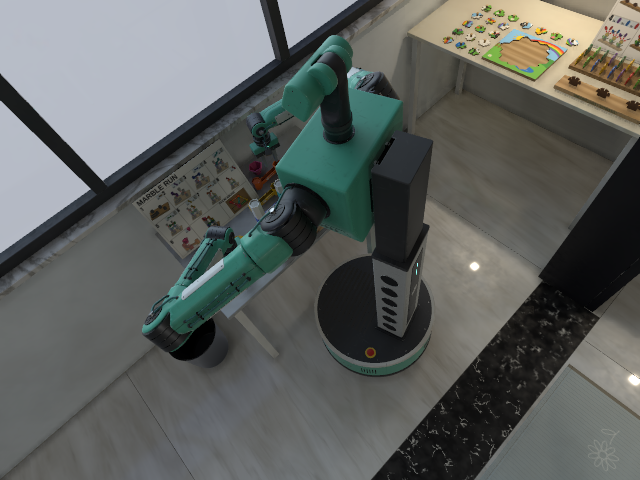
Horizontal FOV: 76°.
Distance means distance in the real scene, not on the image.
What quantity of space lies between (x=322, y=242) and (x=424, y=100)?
1.238m

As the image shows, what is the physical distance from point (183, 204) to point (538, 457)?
6.085ft

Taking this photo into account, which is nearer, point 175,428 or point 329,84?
point 329,84

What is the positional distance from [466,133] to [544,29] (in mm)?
808

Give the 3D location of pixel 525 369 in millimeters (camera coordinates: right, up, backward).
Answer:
(988, -622, -1958)

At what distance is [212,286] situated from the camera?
98.0 cm

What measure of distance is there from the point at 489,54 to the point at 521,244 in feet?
3.358

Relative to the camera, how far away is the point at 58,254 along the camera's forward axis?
1498 mm

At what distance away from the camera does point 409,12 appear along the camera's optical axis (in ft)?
6.983

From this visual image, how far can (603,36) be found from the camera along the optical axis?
1.877m

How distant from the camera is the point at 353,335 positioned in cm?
188.9

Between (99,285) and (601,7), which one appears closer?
(99,285)

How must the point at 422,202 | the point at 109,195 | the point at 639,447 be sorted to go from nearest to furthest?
the point at 422,202 < the point at 109,195 < the point at 639,447

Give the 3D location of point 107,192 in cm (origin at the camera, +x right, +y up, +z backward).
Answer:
(-81.2, 18.1, -155.6)

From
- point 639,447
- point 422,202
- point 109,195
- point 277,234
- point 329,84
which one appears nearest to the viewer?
point 329,84

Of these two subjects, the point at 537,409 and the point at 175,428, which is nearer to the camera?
the point at 537,409

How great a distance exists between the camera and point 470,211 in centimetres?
244.2

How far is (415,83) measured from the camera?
2.437 m

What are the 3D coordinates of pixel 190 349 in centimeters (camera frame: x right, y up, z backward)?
(-70.4, -59.6, -221.7)

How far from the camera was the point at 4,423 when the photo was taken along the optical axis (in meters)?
1.847

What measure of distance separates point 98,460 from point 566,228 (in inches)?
108.82

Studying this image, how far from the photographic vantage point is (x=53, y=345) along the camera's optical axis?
1778 mm

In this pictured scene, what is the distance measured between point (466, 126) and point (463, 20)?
30.36 inches
